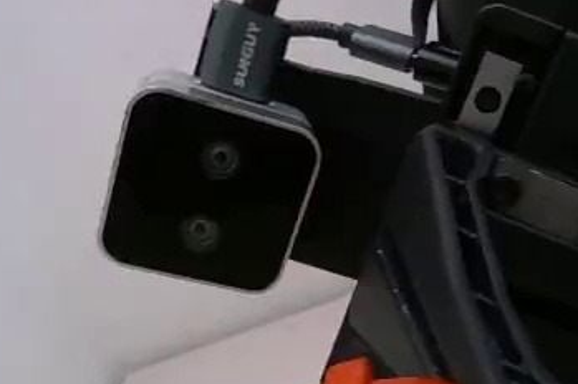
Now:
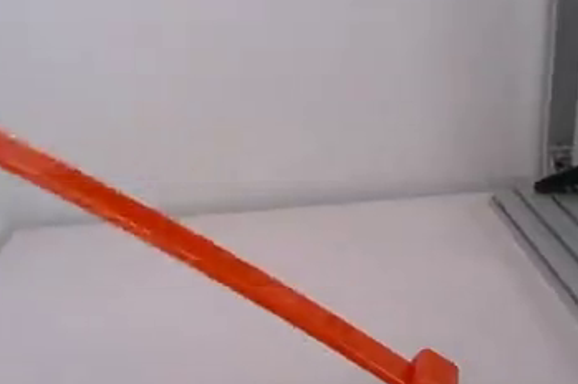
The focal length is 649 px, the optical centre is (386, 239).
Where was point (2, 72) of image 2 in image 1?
[80, 233]
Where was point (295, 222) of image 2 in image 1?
hidden
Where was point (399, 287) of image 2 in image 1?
hidden
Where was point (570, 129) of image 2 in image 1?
out of view
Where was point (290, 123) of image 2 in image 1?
hidden
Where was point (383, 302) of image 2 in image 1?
hidden
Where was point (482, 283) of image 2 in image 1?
out of view
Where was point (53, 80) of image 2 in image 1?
hidden
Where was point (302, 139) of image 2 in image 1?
hidden
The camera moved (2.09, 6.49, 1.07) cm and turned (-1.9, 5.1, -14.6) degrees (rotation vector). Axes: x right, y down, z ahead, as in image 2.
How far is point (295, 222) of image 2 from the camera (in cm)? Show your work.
Match in image 1: hidden, so can't triangulate
Depth ≈ 89.4 cm
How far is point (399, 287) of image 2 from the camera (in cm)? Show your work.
Match in image 1: hidden, so can't triangulate
Depth ≈ 71.2 cm
